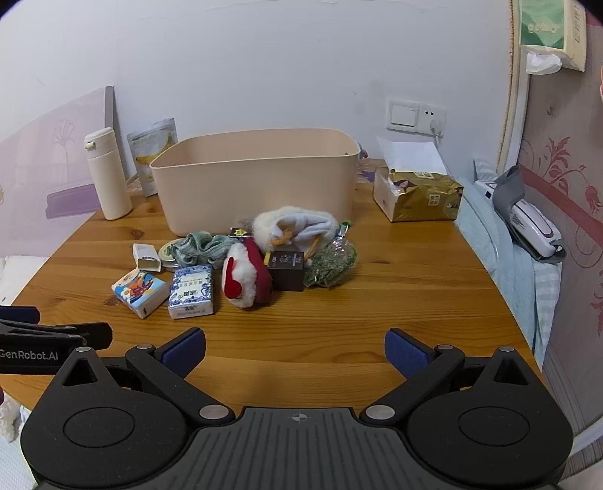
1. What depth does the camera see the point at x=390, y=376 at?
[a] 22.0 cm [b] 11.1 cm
[a] 22.0 cm
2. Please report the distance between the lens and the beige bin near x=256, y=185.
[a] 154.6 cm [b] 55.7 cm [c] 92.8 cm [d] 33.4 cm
[d] 33.4 cm
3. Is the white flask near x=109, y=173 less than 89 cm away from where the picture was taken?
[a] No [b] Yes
[b] Yes
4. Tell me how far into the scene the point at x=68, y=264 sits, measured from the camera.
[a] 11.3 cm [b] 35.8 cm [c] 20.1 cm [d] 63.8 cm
[b] 35.8 cm
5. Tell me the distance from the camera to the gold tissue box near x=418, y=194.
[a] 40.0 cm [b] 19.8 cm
[a] 40.0 cm
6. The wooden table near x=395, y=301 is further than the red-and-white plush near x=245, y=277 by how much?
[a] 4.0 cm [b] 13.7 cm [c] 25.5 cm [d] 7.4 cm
[a] 4.0 cm
